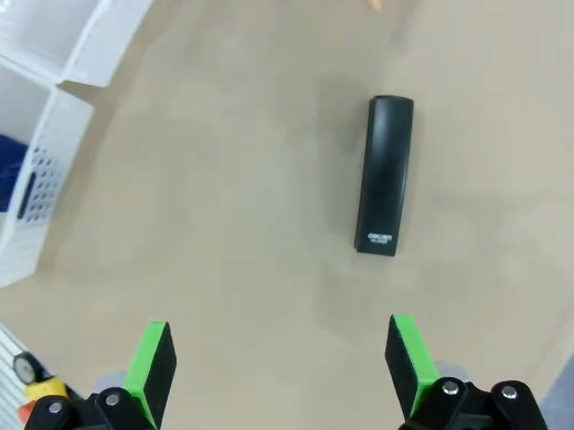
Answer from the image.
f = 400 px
Depth estimate for pixel x=479, y=126, please. (in centimetres)
That's 29.3 cm.
Which is closest to the camera between the stapler at x=384, y=173 and pixel x=226, y=428?
The stapler at x=384, y=173 is nearer.
Distance of pixel x=290, y=199 from camera < 70 cm?
yes
Tell me the distance from the camera to pixel x=104, y=192. (in centimetres)
The camera is 35.3 cm from pixel x=104, y=192.
Pixel x=333, y=199 is how far from the camera in centimetres?
The camera is 31.6 cm from pixel x=333, y=199.
does pixel x=131, y=136 sit further than 20 cm away from the lens
yes
Please report the distance between the lens and pixel x=23, y=49. (in centimetres)
The camera is 36.2 cm from pixel x=23, y=49.
